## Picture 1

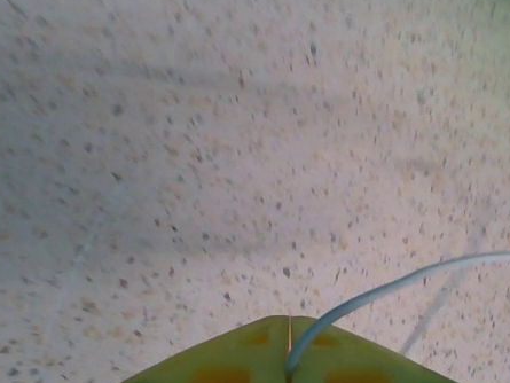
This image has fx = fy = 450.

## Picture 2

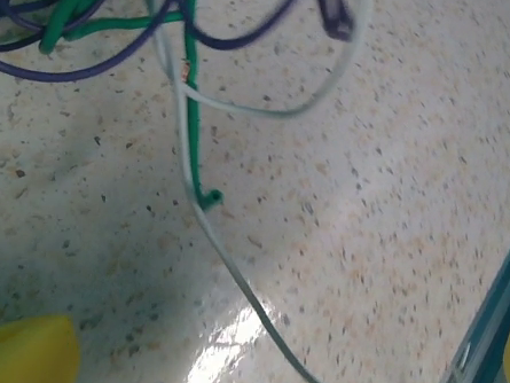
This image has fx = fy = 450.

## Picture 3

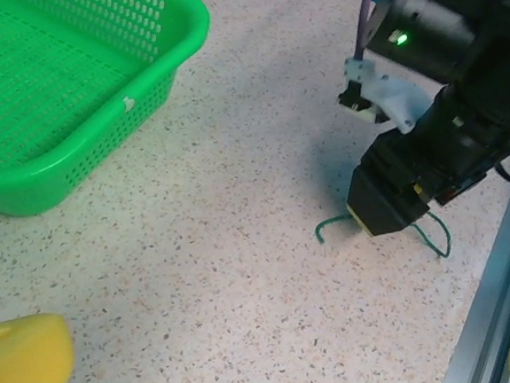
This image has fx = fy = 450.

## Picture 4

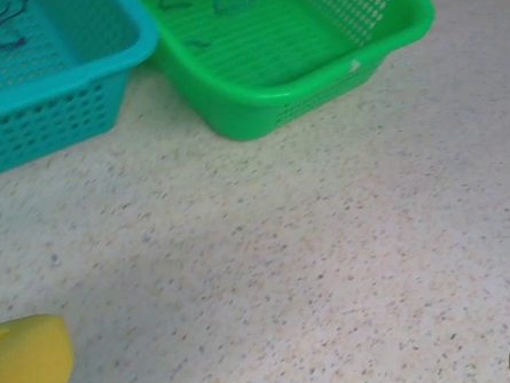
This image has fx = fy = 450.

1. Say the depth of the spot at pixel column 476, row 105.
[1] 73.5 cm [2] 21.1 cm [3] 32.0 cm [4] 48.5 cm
4
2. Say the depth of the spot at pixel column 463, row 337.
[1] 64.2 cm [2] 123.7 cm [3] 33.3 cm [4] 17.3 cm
3
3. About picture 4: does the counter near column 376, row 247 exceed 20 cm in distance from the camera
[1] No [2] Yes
2
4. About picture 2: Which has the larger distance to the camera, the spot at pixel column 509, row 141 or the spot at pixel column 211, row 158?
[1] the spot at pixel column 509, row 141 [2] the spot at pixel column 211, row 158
1
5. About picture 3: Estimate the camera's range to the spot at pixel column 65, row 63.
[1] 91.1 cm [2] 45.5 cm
2
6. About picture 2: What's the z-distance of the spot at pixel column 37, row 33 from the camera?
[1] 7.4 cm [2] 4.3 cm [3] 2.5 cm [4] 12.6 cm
4
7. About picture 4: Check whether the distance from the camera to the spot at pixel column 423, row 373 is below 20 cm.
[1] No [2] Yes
1
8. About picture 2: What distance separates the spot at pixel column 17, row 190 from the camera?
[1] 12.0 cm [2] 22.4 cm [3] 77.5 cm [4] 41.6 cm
1
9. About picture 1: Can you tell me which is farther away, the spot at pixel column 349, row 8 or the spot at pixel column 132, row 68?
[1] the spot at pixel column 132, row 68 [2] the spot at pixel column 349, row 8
2
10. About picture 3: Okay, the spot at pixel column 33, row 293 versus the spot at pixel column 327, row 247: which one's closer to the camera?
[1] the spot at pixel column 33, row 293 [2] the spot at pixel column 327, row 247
1
